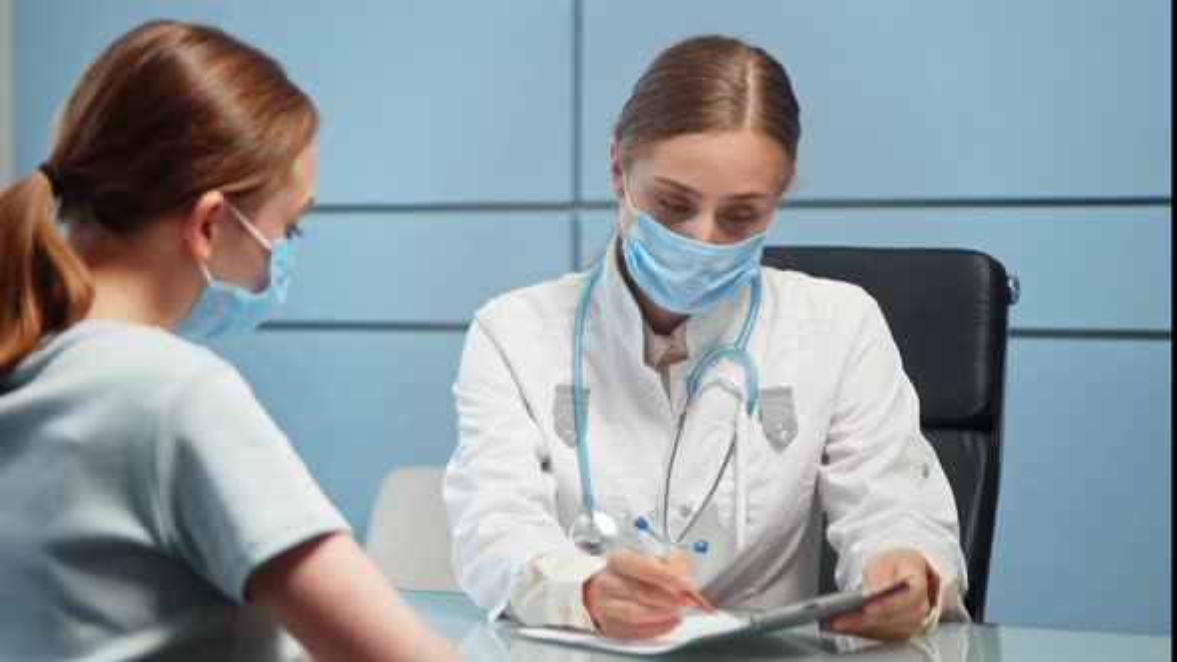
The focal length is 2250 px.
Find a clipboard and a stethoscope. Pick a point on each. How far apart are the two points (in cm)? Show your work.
Clipboard: pixel (719, 623), depth ≈ 170.3 cm
Stethoscope: pixel (605, 525), depth ≈ 180.8 cm
Gap across the image ≈ 10.7 cm
Depth gap = 180.8 − 170.3 = 10.5 cm
Distance = √(gap across the image² + depth gap²) = √(10.7² + 10.5²) = 15.0 cm
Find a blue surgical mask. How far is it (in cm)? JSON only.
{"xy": [685, 264], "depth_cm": 201.5}
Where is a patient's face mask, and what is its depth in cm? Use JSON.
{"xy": [236, 298], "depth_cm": 154.9}
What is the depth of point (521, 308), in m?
2.10
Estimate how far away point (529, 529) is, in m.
1.86
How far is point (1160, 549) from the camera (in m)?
2.69
